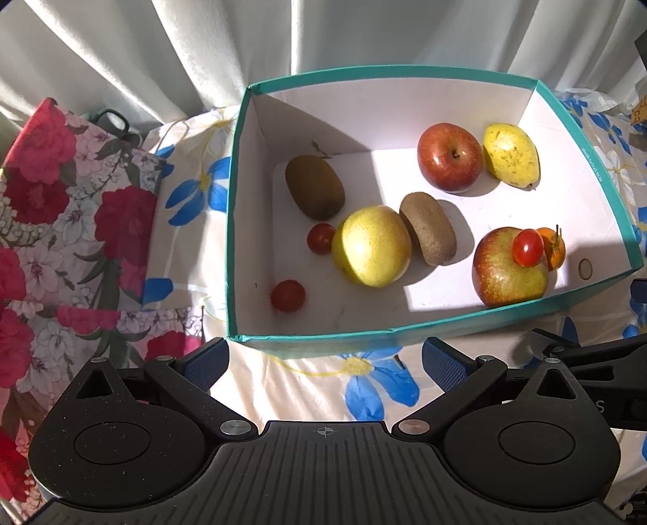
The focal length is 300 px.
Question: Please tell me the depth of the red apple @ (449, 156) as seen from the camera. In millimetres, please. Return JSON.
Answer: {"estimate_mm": 240}

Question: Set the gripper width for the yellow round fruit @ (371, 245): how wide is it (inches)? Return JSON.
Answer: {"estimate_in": 2}

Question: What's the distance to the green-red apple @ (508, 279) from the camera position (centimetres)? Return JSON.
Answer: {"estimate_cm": 19}

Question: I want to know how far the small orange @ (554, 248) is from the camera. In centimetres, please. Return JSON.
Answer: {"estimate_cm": 21}

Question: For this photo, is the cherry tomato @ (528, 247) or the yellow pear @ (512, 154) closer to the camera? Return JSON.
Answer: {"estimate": "cherry tomato"}

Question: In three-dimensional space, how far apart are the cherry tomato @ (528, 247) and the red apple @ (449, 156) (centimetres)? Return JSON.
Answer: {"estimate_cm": 11}

